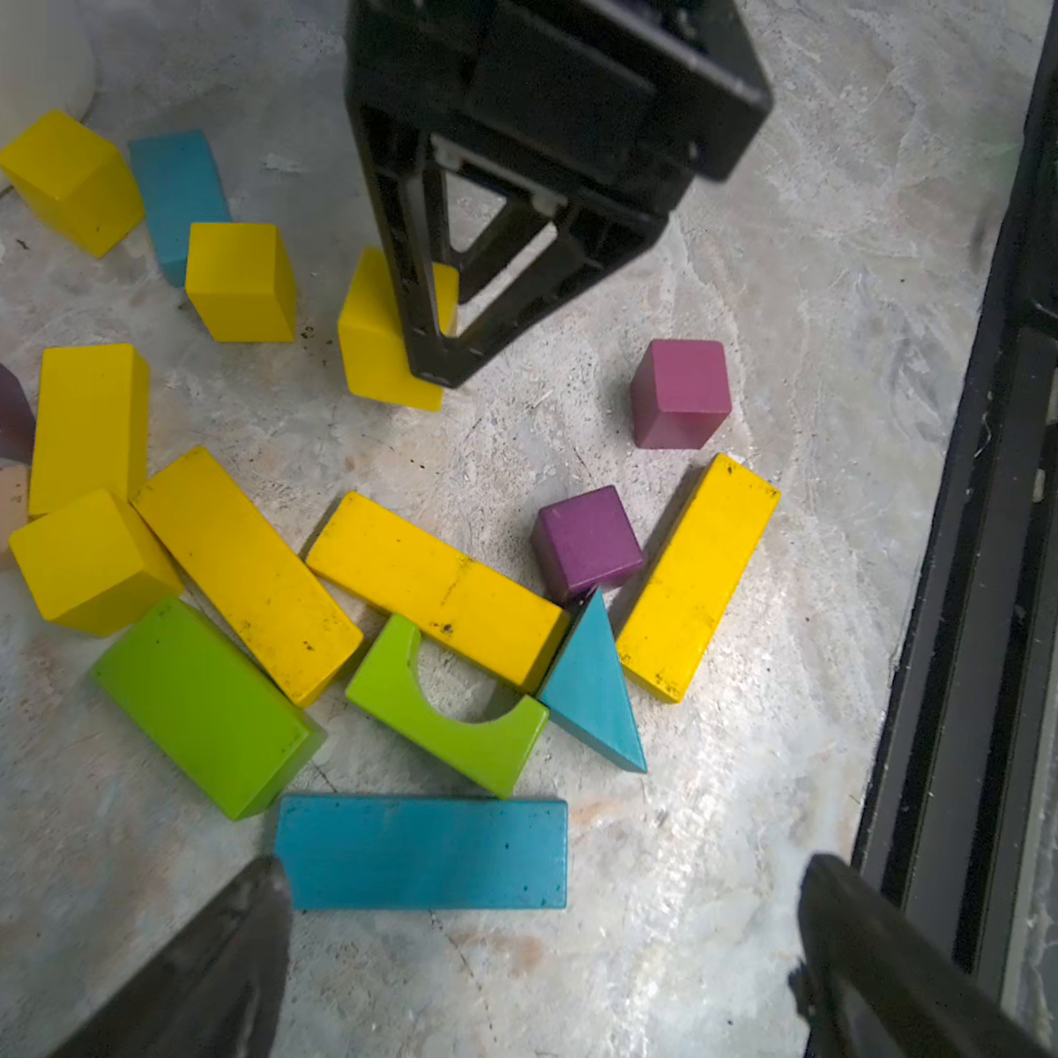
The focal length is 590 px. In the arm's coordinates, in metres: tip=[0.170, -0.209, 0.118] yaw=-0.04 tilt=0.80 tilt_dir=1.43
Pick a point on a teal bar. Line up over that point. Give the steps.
Teal bar: at (423, 852)
Spot straight below the gripper: (513, 814)
Offset right in the image ≈ -0.028 m
Offset up in the image ≈ -0.010 m
Image right, in the arm's axes = (cos(yaw), sin(yaw)) = (cos(-0.04), sin(-0.04)) = (0.999, -0.040)
Image up, in the arm's axes = (-sin(yaw), cos(yaw)) = (0.040, 0.999)
Move = offset right · image right + offset up · image up = -0.028 · (0.999, -0.040) + (-0.010) · (0.040, 0.999) = (-0.028, -0.009) m
New position = tip + move = (0.170, -0.209) + (-0.028, -0.009) = (0.142, -0.218) m
Distance to move = √((-0.028)² + (-0.009)²) = 0.029 m
Lined up already (within 0.02 m)? 0.029 ≥ 0.02, so no
